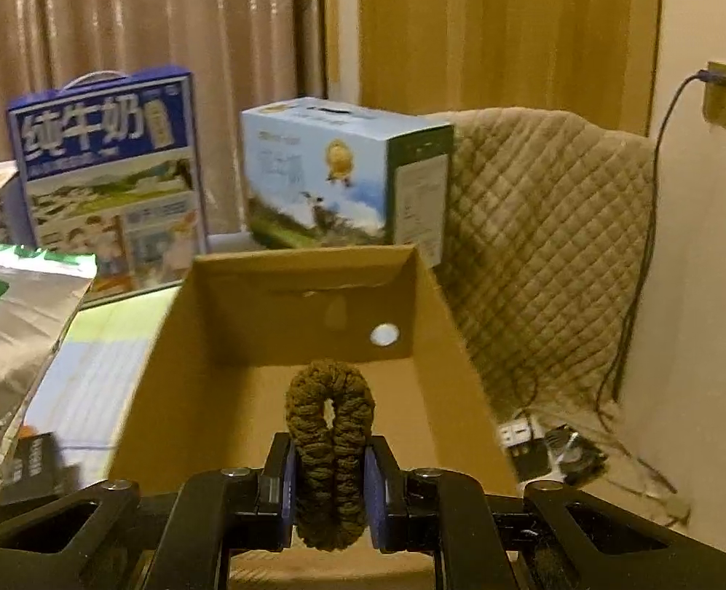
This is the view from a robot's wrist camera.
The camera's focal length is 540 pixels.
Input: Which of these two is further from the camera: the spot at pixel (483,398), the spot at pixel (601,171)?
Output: the spot at pixel (601,171)
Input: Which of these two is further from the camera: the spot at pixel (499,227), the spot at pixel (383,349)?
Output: the spot at pixel (499,227)
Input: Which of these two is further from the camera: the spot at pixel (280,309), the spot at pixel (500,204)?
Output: the spot at pixel (500,204)
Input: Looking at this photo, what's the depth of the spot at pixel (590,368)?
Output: around 91.2 cm
